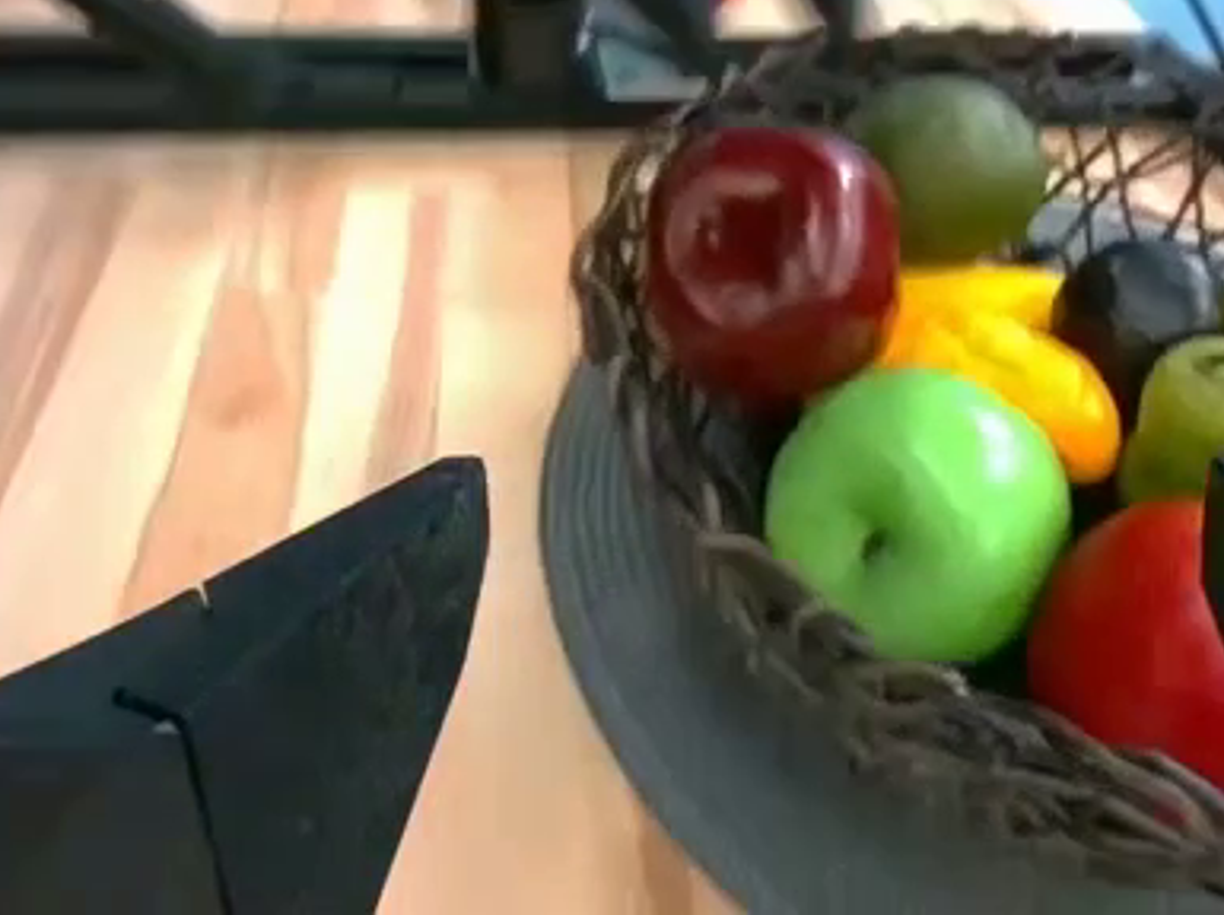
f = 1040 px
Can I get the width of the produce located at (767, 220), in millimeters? That'd be about 68 mm.
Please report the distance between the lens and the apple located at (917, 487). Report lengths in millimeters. Its depth is about 255 mm.
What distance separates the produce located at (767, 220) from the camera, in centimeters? The depth is 28.0 cm.
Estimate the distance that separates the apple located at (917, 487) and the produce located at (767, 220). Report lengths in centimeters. About 8.1 cm, straight-line.
